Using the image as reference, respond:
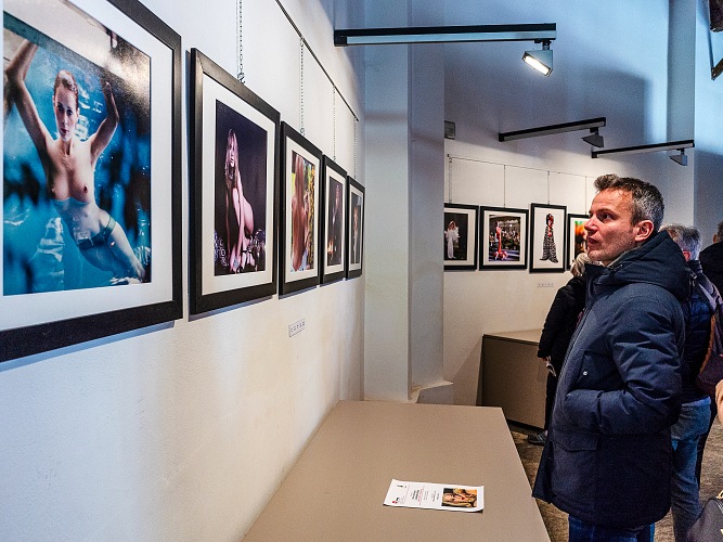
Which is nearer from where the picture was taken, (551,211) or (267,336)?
(267,336)

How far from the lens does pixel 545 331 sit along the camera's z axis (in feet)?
14.3

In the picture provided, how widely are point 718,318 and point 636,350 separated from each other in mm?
905

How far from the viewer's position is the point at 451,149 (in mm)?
5960

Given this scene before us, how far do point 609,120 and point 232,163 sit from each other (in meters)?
7.15

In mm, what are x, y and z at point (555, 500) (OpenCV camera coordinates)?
(713, 843, 2158)

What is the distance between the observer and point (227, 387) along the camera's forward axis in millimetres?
1656

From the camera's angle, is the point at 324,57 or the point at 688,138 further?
the point at 688,138

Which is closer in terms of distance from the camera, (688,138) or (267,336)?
(267,336)

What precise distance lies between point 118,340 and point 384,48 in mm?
3913

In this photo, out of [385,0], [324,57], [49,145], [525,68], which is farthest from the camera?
[525,68]

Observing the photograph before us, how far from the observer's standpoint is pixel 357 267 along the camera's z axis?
13.3 ft

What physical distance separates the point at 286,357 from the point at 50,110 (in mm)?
1565

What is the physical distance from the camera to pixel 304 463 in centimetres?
245

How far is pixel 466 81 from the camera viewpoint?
609 centimetres

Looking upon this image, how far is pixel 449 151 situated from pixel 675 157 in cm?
334

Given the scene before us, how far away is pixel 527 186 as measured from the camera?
6682mm

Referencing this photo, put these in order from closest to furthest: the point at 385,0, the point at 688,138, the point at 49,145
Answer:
1. the point at 49,145
2. the point at 385,0
3. the point at 688,138

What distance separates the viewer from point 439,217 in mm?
5158

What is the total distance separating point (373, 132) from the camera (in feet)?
14.9

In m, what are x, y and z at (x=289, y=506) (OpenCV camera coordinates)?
(-0.25, 0.81, 2.02)

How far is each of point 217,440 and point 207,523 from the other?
0.21 meters

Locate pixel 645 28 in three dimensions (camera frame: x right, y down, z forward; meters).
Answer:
(3.90, -3.32, 8.06)
